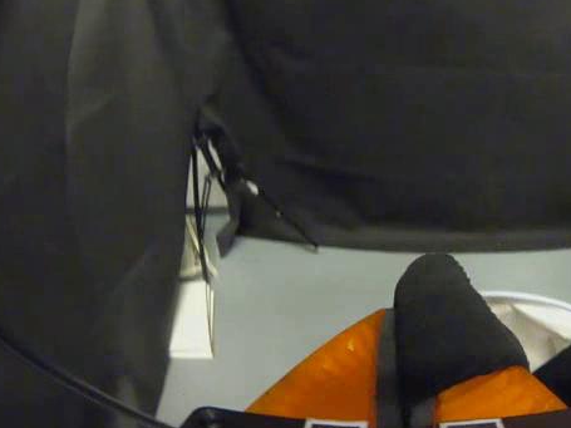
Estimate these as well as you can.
**Question:** 50 centimeters: is the spot at (364,187) farther than that from the camera?
**Answer:** yes

**Question:** If I'm looking through this camera, how far away is the spot at (211,315), in centimetres? Just the number.
**Answer:** 104.5

**Question:** How far does the spot at (160,384) lie from the point of view of this shot, in centimetres? Just the number.
**Answer:** 90.6

**Question:** From the camera, how far is the spot at (217,197), in centimetres? Just the number.
**Answer:** 116.2

**Question:** Tell me the distance from the camera to the spot at (567,90). (Unit: centimetres) Just the number.
**Answer:** 66.4

**Question:** what depth is the spot at (537,256) at
(Unit: centimetres) Just the number.
**Answer:** 96.7

**Question:** Tell me the distance from the camera to the spot at (237,349). (Unit: centimetres) Just the number.
**Answer:** 95.3

